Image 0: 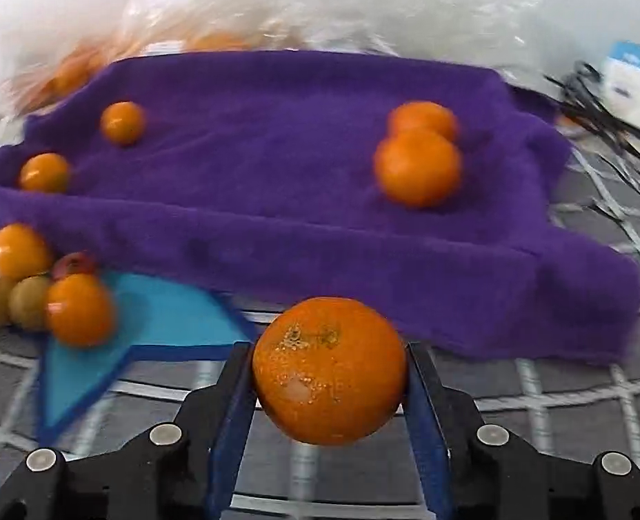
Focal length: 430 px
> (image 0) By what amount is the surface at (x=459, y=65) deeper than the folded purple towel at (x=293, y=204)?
Something like 5.9 centimeters.
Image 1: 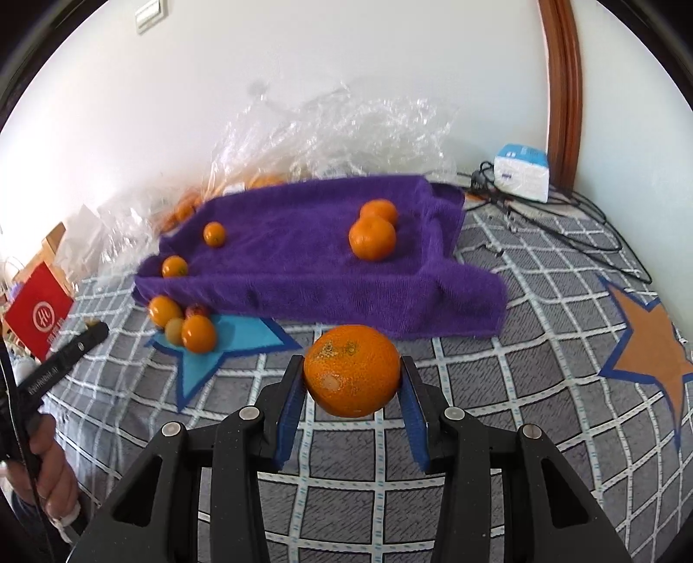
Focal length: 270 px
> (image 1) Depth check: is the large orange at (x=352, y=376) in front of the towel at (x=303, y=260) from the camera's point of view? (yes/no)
Yes
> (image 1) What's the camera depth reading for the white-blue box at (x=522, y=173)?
That's 29.9 centimeters.
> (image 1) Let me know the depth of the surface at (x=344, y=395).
It's about 9.4 centimeters away.
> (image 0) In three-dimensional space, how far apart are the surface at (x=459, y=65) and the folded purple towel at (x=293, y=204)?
My estimate is 17.5 centimeters.
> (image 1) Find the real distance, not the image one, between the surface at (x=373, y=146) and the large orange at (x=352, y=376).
Around 38.7 centimeters.
